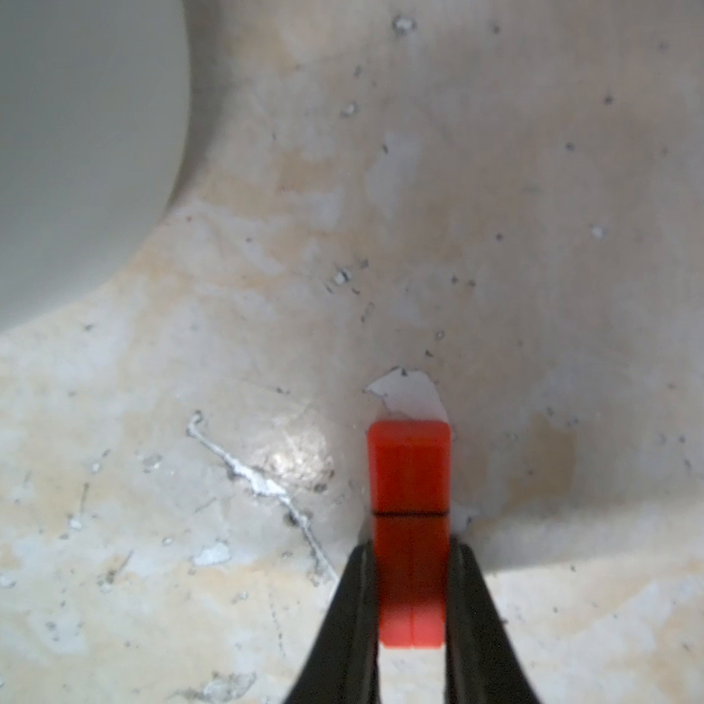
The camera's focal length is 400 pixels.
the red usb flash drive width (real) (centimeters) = 1.6
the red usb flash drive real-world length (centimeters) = 4.8
